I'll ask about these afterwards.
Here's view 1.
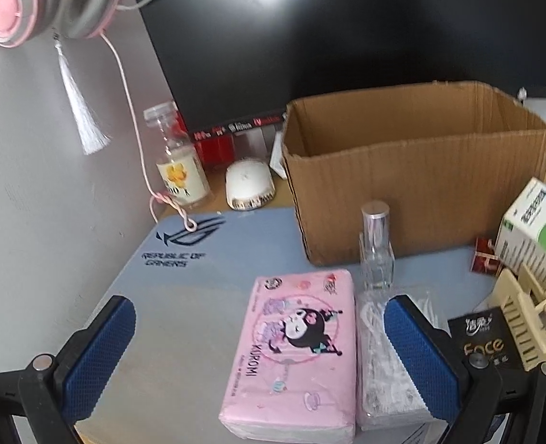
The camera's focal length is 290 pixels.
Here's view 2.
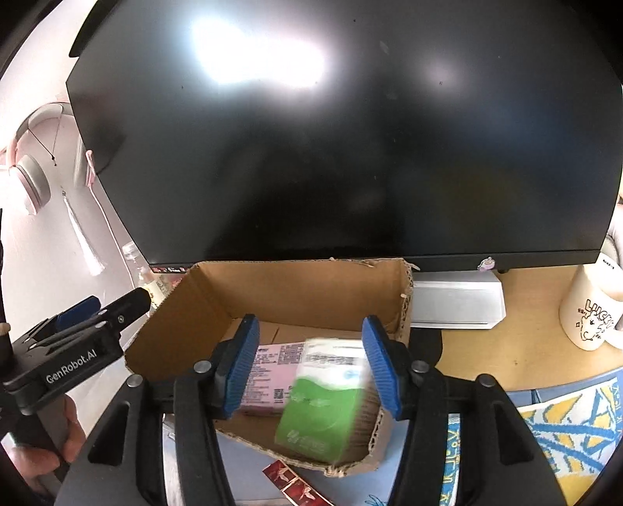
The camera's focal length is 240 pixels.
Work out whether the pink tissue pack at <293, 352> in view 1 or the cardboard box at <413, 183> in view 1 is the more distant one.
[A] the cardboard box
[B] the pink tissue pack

A

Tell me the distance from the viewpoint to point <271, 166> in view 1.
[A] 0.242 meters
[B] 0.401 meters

B

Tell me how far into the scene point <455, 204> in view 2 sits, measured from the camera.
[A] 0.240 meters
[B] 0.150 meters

B

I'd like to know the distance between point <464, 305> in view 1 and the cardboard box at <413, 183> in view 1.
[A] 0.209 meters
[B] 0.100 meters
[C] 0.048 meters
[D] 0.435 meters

B

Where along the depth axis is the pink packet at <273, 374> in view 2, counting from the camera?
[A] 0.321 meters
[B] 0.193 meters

B

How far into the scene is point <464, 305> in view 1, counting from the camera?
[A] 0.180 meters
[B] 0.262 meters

A

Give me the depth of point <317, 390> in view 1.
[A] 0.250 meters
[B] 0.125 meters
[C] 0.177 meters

B

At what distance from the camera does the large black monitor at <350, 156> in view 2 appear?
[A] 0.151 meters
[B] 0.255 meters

A

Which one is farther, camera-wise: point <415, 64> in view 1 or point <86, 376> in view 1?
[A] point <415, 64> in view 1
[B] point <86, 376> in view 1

A

